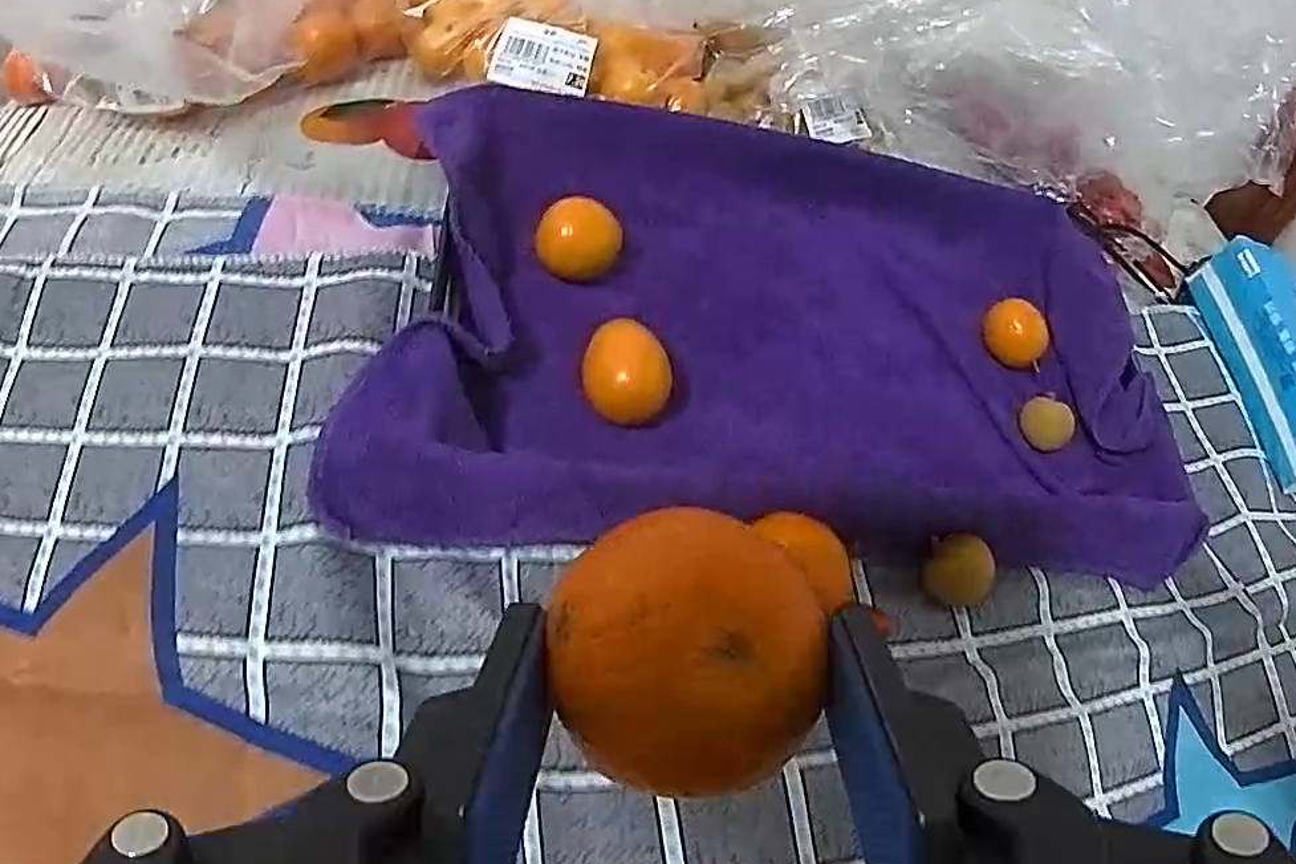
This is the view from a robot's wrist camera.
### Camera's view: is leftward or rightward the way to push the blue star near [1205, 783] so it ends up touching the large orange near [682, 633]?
leftward

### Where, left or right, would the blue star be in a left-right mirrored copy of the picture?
left

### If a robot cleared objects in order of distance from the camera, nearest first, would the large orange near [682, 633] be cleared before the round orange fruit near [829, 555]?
yes

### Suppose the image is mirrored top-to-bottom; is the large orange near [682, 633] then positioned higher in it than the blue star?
no

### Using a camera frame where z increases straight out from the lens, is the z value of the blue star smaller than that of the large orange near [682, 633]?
no

